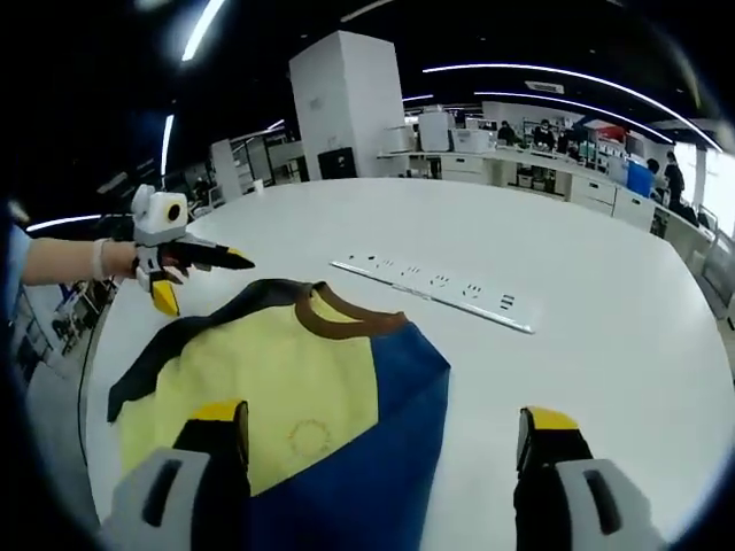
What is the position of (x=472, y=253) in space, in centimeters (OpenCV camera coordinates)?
(13.8, -6.0, 33.8)

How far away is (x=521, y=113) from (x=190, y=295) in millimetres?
6821

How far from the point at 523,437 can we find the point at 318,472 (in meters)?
0.121

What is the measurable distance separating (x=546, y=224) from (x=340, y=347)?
1.559ft

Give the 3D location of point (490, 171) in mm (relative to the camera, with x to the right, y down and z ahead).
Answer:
(1010, -1112, 1834)

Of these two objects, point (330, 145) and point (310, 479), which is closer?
point (310, 479)

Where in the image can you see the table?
(597, 333)

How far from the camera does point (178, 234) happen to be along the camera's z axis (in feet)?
0.776

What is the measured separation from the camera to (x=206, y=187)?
3.632m

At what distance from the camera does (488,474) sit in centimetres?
11.3

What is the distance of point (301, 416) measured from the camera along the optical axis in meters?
0.163

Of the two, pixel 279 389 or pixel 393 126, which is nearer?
pixel 279 389

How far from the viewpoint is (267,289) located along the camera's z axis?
1.003 ft

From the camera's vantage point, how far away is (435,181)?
0.773 metres

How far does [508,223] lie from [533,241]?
0.287 ft

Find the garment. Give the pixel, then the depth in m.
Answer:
[258,396], 0.179 m

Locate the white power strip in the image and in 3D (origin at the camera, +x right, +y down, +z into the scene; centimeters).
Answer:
(436,289), at (6.7, -0.5, 27.8)

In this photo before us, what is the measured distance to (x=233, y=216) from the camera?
886 millimetres

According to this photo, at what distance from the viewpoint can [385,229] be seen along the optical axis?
17.81 inches
